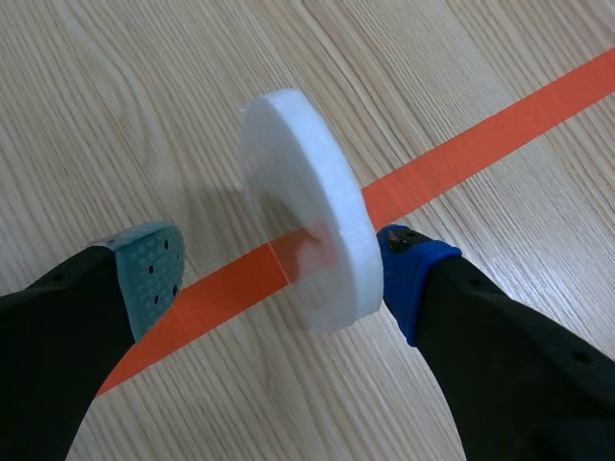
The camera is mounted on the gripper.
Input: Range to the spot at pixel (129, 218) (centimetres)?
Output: That's 16.2 centimetres.
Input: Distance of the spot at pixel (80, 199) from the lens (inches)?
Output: Roughly 6.4 inches from the viewpoint.
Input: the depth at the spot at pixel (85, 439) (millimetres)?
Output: That's 144 millimetres.
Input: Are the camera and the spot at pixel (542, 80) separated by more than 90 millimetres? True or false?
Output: True.
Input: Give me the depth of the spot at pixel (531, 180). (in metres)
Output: About 0.184 metres.
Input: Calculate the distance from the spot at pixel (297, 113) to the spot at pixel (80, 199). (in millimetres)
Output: About 122 millimetres apart.
